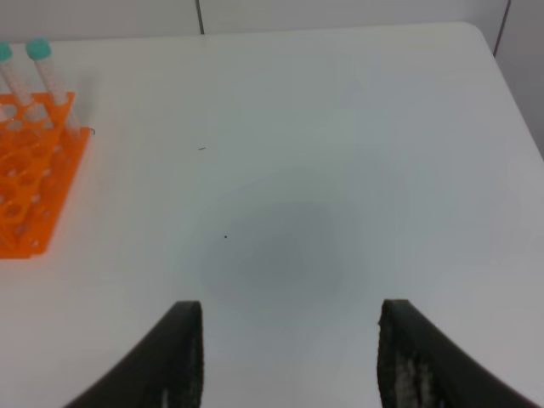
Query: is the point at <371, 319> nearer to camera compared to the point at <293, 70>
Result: Yes
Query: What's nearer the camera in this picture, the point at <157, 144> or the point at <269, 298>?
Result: The point at <269, 298>
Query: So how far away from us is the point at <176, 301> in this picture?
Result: 420 mm
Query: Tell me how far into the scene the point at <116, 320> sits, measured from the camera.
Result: 412 mm
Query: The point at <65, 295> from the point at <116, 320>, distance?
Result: 54 mm
